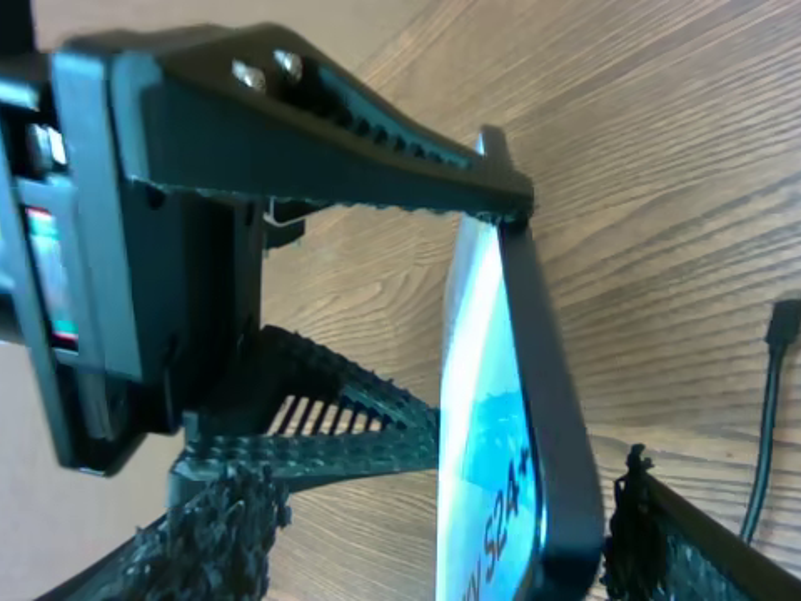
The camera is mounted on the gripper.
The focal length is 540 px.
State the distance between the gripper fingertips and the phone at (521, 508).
0.033 m

